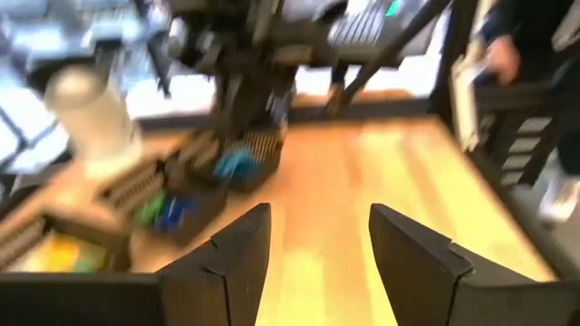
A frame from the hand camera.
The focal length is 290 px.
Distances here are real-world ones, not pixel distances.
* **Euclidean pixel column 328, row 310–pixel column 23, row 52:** 93.3 in
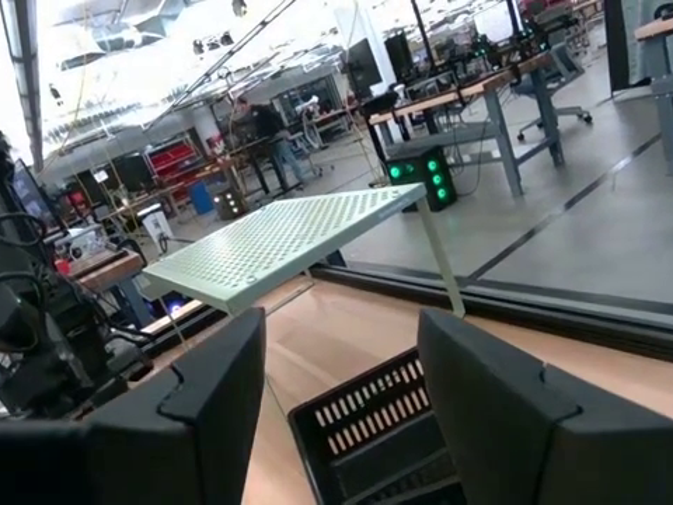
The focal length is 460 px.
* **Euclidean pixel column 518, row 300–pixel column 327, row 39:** 177.8 in
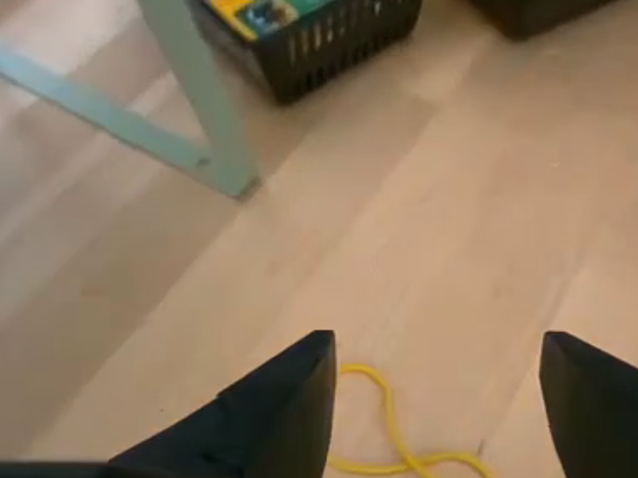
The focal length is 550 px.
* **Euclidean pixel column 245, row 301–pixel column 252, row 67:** 4.5 in
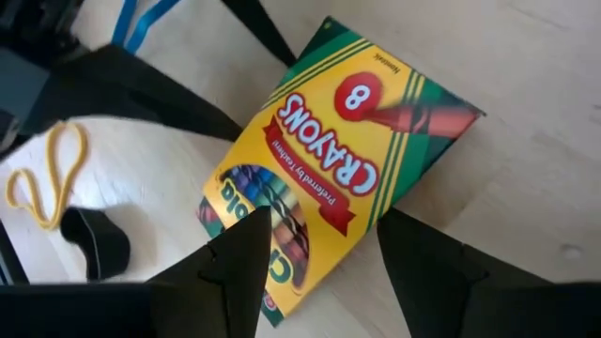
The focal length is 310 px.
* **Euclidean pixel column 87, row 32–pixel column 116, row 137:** 3.5 in
